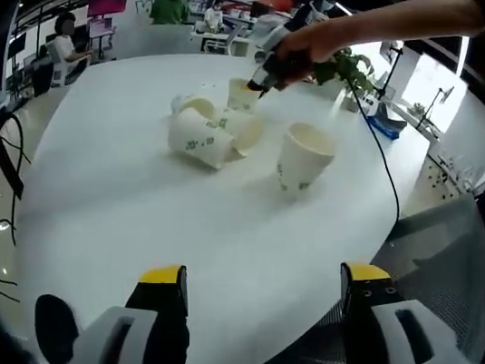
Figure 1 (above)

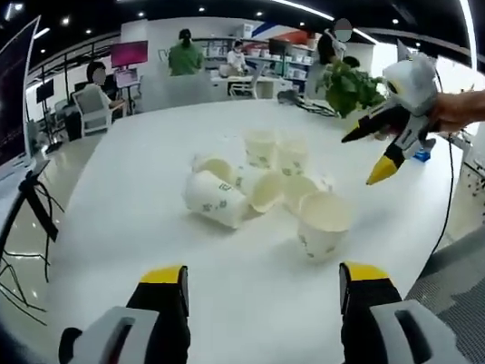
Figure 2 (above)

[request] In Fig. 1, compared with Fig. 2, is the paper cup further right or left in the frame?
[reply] Right.
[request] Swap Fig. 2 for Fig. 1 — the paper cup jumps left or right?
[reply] Right.
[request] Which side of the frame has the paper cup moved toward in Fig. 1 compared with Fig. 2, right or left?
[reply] Right.
